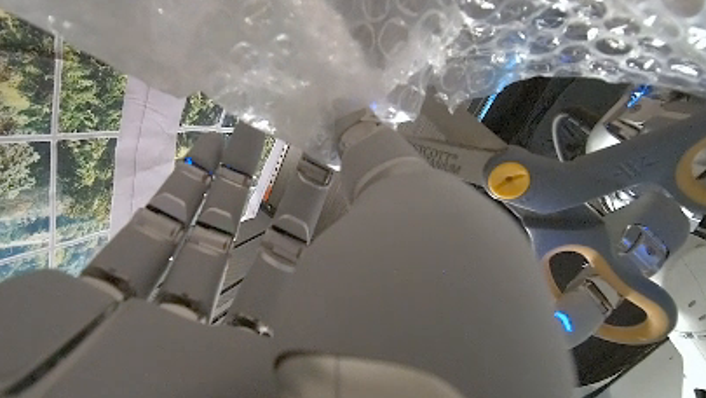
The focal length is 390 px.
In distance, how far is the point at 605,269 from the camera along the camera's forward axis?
0.201m

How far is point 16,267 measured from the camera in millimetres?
594

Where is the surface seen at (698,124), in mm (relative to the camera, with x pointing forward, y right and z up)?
(165, 127, 24)

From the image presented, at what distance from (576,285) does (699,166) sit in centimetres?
7.0

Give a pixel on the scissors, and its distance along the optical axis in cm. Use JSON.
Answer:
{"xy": [558, 184], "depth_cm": 18.5}

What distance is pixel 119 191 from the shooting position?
28.98 inches

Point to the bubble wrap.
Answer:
[576, 11]

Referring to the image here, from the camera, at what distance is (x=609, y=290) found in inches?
7.99

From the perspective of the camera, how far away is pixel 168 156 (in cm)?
81.8

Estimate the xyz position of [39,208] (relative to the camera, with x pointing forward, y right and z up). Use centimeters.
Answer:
(59.8, -53.6, -1.4)

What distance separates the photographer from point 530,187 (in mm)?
188

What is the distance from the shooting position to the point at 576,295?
8.11 inches

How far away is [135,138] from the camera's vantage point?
2.376 ft

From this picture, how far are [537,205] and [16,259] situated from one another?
77.7 centimetres
